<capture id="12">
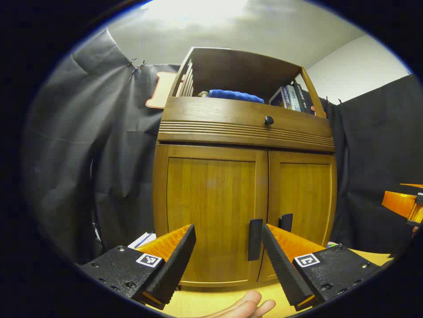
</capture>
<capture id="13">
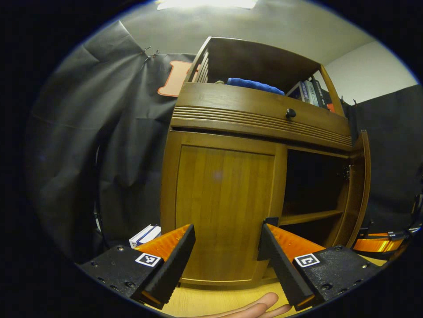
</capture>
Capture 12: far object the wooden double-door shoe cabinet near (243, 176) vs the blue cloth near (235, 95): The blue cloth.
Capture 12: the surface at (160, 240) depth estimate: 0.102 metres.
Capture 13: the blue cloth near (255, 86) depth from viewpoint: 0.326 metres.
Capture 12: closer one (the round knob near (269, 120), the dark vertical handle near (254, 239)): The dark vertical handle.
